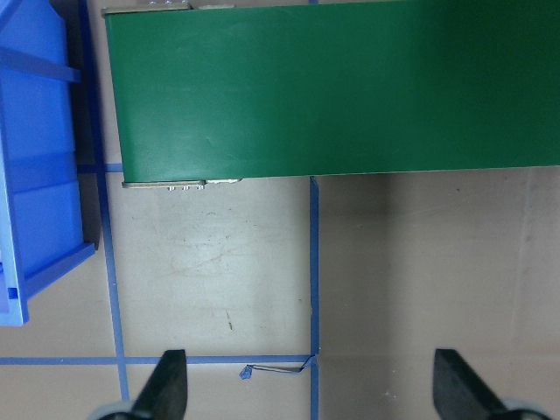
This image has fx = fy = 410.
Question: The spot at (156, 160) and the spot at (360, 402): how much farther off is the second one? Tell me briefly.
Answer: Estimated 12.7 centimeters.

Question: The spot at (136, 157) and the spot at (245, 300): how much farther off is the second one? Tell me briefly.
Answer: Estimated 10.2 centimeters.

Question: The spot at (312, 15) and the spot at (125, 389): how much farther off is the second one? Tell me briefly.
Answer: Estimated 15.2 centimeters.

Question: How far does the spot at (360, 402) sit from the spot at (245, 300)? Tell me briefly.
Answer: approx 19.6 centimeters

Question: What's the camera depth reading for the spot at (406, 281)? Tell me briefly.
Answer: It's 47.8 centimeters away.

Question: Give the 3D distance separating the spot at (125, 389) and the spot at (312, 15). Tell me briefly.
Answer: About 48.1 centimeters.

